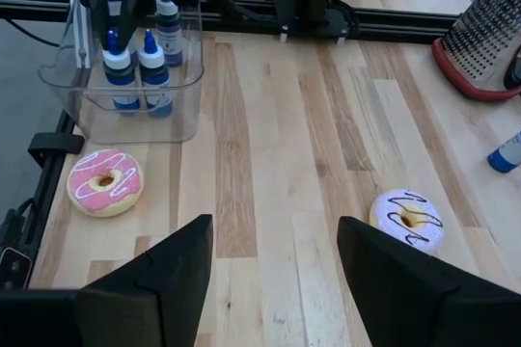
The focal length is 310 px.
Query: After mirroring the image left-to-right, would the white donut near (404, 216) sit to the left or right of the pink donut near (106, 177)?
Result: left
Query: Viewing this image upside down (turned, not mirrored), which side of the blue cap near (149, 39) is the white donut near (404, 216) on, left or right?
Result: left
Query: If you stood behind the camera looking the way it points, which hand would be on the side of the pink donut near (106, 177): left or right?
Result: left
